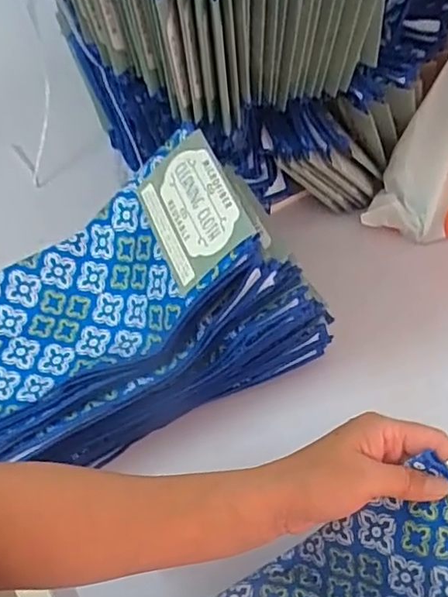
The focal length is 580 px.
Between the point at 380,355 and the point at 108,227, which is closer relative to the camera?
the point at 108,227

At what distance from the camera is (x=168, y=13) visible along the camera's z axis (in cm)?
46.8

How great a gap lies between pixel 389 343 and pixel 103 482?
15.46 inches

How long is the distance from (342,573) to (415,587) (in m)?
0.059

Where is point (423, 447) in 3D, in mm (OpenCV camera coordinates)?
(122, 91, 337)

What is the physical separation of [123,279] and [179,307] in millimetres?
81

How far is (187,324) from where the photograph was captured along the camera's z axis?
0.482 m

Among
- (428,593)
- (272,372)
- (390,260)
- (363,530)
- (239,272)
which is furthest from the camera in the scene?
(390,260)

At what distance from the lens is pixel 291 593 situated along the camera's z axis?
14.70 inches

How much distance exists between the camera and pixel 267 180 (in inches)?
23.94

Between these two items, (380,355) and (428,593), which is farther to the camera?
(380,355)

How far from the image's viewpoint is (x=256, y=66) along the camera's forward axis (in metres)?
0.527

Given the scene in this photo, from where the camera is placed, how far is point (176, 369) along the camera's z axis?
0.499 metres

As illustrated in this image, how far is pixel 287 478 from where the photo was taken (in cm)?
33.3

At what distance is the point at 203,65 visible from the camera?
50.5cm

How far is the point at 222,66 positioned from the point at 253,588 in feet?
1.277

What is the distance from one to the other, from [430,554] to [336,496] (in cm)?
7.6

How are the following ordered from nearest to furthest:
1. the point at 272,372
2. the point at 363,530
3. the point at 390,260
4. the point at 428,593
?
the point at 428,593
the point at 363,530
the point at 272,372
the point at 390,260

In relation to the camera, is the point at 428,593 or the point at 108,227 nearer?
the point at 428,593

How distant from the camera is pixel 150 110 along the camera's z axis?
0.630 m

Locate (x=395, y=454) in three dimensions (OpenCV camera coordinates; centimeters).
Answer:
(10.7, 9.7, 34.2)

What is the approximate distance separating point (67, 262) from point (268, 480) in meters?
0.304

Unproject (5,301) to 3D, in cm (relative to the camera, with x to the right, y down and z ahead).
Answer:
(-18.8, 1.1, 55.1)
